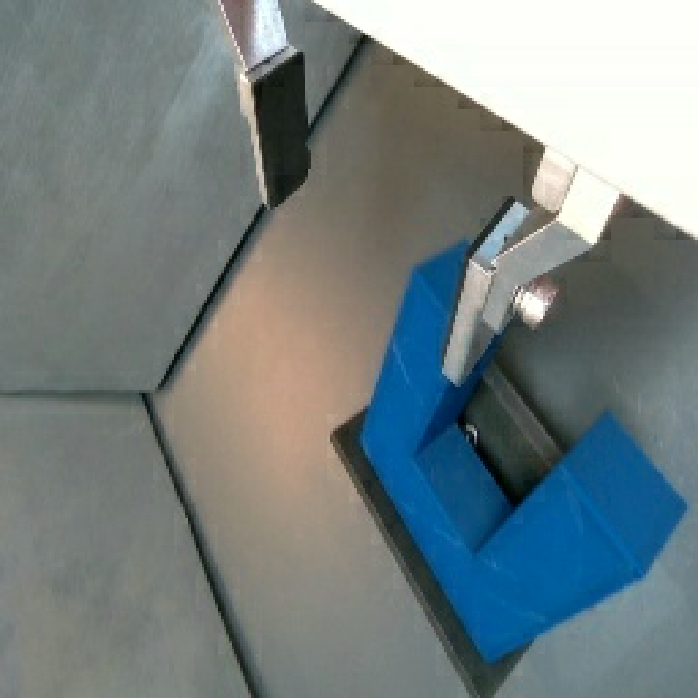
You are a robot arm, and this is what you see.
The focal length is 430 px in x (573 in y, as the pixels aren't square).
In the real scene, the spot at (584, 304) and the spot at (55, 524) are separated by 14.7 inches, point to point.
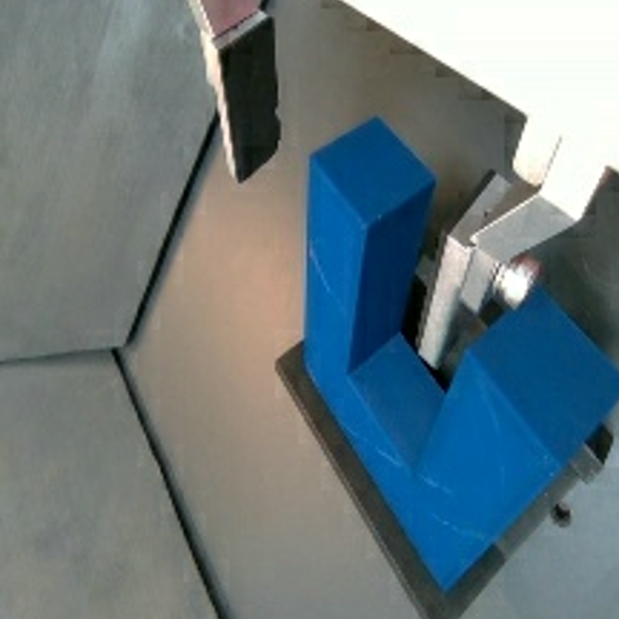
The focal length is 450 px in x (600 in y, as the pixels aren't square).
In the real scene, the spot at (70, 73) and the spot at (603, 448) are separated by 13.6 inches, point to point.
